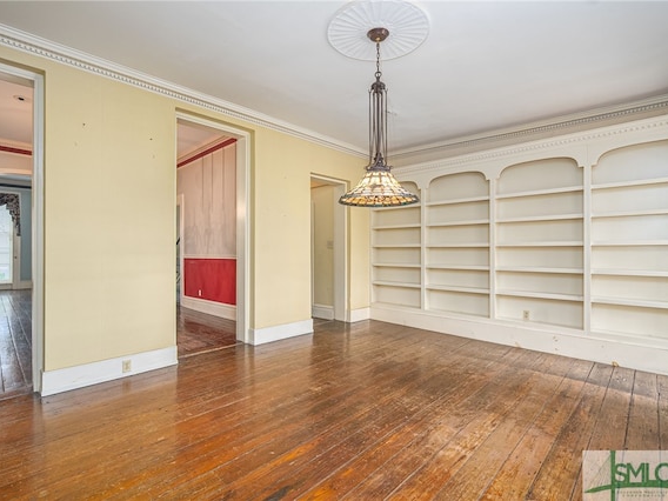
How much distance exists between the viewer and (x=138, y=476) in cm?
175

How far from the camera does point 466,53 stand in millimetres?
2867

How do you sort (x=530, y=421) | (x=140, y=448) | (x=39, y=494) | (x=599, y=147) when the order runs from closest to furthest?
(x=39, y=494) < (x=140, y=448) < (x=530, y=421) < (x=599, y=147)

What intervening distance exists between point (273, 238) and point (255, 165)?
97 centimetres

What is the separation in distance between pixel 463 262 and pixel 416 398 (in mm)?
2782

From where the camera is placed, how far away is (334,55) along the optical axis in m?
2.88

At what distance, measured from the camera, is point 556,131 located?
14.4 ft

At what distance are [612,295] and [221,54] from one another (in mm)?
4768

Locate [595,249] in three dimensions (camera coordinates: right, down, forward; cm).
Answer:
(303, -1, 396)

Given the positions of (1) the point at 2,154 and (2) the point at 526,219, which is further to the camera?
(1) the point at 2,154

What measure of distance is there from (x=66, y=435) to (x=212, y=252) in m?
4.08

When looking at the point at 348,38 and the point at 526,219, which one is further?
the point at 526,219

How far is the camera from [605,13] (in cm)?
239

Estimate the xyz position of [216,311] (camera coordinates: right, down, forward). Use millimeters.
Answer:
(-2078, 1073, 5893)

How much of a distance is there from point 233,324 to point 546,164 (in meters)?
4.98

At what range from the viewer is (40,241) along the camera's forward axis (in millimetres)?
2749

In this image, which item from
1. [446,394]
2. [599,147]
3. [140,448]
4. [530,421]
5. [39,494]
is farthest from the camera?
[599,147]

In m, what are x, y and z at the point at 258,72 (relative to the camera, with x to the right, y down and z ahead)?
(-0.72, -1.69, 3.16)

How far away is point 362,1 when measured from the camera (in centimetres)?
220

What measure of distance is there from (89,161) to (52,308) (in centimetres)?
130

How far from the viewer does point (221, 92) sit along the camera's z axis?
359 centimetres

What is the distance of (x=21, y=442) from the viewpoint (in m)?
2.03
